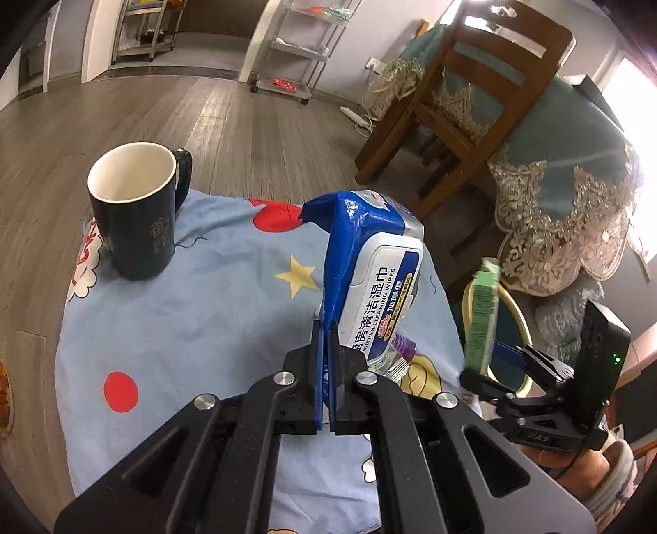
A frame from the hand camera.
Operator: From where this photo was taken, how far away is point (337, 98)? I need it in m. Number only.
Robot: 1.396
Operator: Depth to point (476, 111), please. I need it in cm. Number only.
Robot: 48.3
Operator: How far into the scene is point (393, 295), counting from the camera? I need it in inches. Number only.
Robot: 5.5
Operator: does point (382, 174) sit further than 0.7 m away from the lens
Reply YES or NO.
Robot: YES
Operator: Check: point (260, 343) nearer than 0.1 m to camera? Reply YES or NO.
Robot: NO
